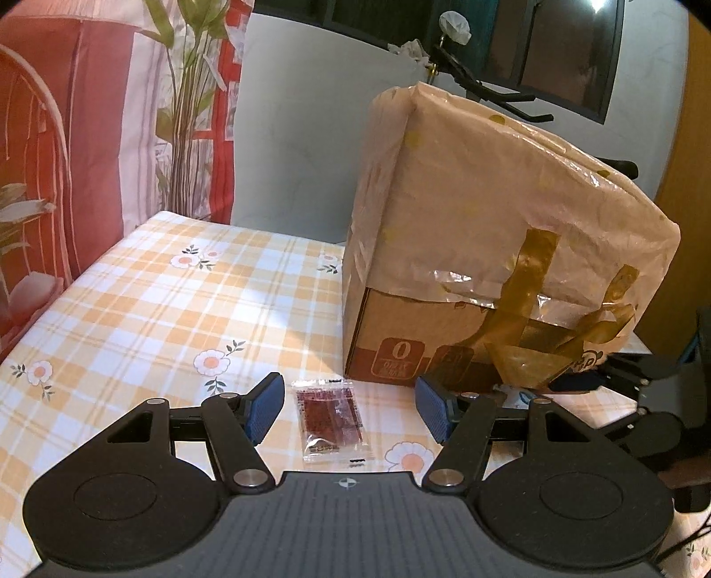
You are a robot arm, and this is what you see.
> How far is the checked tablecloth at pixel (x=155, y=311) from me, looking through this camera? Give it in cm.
28.9 cm
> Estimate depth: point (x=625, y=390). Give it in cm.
21.0 cm
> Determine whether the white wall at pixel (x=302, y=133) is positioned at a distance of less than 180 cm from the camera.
Yes
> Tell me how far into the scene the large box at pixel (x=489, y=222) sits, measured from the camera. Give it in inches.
7.6 in
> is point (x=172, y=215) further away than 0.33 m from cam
Yes
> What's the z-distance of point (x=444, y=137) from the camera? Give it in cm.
16.3 cm
